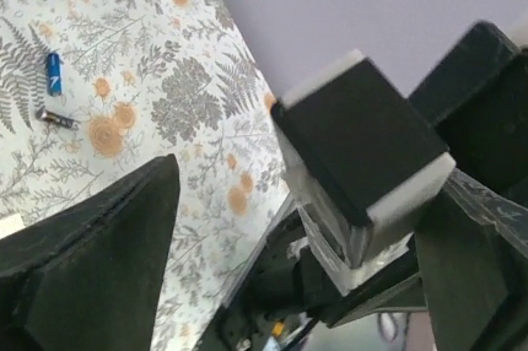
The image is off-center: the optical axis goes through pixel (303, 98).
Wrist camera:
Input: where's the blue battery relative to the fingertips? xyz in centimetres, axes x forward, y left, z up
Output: (36.7, 24.3, 6.1)
